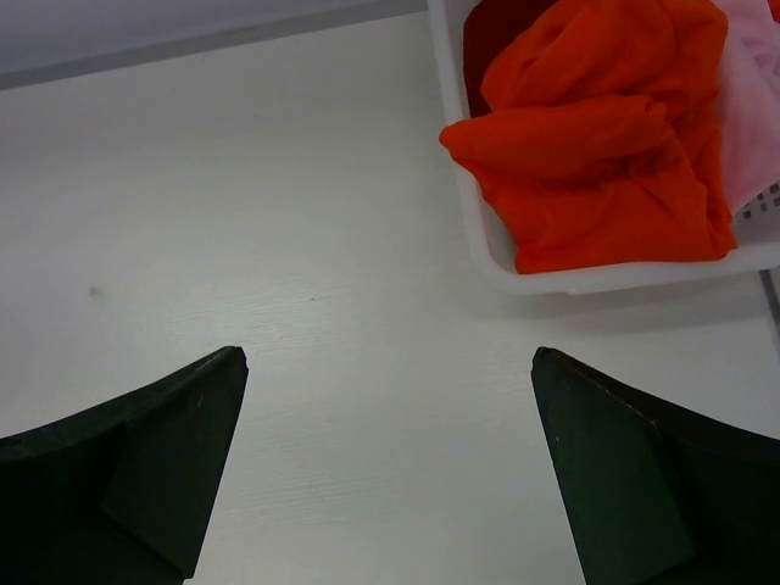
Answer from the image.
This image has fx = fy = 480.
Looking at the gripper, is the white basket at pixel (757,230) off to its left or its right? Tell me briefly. My answer: right.
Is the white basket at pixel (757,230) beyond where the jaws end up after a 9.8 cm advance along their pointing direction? yes
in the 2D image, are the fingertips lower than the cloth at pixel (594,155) Yes.
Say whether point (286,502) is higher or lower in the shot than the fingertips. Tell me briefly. In the shot, point (286,502) appears lower than the fingertips.
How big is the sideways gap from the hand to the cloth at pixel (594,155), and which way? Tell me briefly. 12.7 cm to the right, more or less.
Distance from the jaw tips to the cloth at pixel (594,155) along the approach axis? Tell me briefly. Estimated 17.5 cm.
